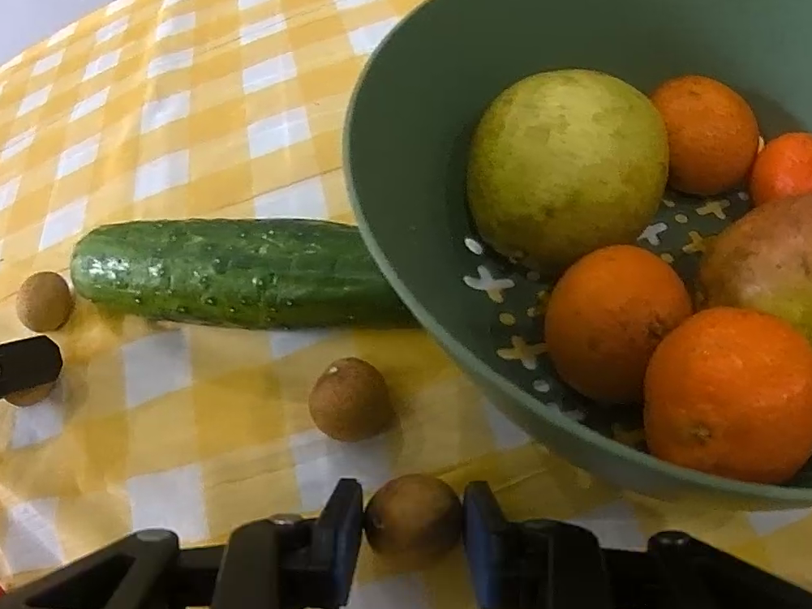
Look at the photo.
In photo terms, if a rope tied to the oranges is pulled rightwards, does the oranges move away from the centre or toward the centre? away from the centre
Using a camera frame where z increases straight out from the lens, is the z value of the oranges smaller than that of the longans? yes
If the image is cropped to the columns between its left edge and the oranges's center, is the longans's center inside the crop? yes
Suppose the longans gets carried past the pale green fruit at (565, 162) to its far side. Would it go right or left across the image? right
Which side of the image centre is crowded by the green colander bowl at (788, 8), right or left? right
